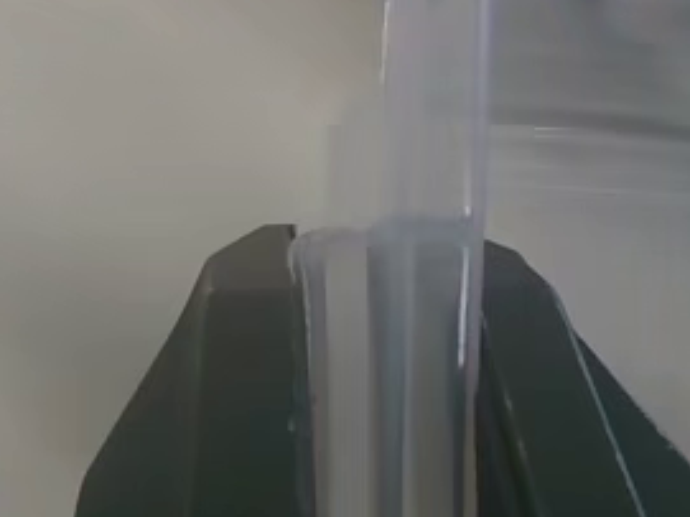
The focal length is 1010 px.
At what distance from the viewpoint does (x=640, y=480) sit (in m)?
0.068

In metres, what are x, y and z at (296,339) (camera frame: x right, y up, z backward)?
(-0.004, -0.006, -0.075)

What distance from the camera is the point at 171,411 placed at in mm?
71

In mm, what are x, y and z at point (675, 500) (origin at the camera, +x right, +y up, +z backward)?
(21, -16, -68)

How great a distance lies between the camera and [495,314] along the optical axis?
0.237ft

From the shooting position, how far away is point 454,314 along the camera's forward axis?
0.240 feet

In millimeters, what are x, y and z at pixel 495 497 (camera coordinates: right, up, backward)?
(9, -15, -66)

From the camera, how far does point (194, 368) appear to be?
0.073m

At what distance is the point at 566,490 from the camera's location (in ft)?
0.215

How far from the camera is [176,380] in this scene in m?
0.074

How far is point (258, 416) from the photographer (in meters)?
0.069

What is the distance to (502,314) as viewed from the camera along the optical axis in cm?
7.2
